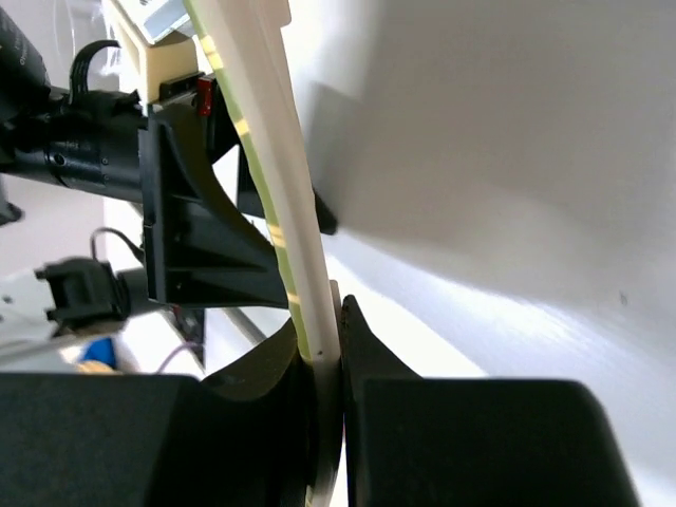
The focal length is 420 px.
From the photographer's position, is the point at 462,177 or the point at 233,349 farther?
the point at 233,349

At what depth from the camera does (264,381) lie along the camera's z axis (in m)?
0.07

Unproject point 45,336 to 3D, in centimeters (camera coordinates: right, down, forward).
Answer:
(-32.2, 9.2, 43.7)

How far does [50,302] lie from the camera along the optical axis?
0.43 meters

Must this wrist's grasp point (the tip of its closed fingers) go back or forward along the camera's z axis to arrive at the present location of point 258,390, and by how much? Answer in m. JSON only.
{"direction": "back", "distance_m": 0.083}

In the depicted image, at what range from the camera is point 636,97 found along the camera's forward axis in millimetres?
165

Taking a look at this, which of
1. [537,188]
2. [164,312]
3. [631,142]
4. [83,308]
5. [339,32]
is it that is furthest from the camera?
[164,312]

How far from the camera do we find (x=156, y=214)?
19.2 centimetres

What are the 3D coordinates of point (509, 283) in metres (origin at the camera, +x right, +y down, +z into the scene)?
(0.086, 0.017, 0.218)

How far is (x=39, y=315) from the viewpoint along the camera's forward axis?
42.4 centimetres

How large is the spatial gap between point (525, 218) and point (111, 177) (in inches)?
8.74

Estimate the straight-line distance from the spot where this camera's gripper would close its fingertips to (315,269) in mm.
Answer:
61

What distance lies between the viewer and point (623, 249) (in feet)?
0.58

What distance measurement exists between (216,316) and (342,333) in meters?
0.40

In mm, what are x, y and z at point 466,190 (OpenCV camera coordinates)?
(65, -33, 227)

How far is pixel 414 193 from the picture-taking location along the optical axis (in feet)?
0.83

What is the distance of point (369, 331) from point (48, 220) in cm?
78.0

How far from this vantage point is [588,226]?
0.609 ft

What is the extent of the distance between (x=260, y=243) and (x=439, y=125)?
0.12 metres

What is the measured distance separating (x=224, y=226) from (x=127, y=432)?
0.18 m

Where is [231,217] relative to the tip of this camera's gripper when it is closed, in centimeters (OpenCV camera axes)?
(-5.1, -3.6, 5.5)

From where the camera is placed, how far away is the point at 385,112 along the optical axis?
0.26 meters

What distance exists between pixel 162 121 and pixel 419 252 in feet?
0.52

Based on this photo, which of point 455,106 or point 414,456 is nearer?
point 414,456

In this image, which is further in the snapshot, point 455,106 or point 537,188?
point 455,106

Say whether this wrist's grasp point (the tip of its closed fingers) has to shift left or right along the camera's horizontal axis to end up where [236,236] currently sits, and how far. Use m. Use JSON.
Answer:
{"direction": "left", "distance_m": 0.050}

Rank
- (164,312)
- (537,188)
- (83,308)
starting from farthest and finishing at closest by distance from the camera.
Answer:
(164,312)
(83,308)
(537,188)
